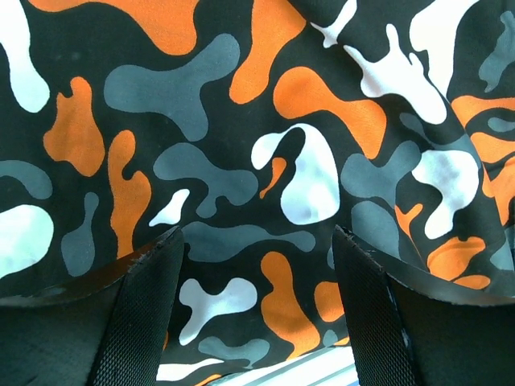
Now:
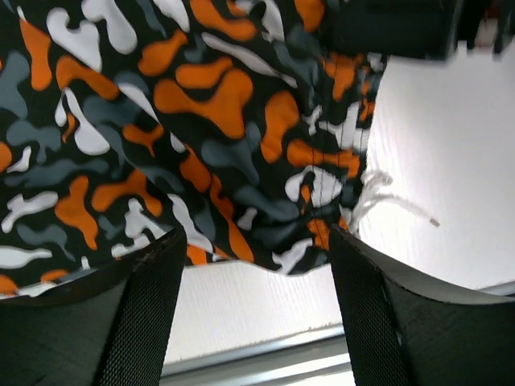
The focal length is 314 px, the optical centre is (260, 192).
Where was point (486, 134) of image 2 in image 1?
out of view
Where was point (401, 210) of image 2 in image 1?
out of view
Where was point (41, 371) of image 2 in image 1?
on the gripper
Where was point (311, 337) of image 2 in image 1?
hidden
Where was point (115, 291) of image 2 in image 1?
on the gripper
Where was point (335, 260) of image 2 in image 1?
on the gripper
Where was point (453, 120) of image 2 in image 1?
out of view
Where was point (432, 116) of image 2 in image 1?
out of view
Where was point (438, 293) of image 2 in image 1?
on the gripper
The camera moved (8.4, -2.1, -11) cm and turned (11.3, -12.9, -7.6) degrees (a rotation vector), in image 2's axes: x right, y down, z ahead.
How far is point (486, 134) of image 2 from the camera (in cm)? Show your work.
Same point in image 1: out of view, so can't triangulate
Depth by eye ≈ 24.5 cm
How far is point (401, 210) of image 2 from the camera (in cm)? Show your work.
Same point in image 1: out of view, so can't triangulate
Depth by eye ≈ 25.8 cm
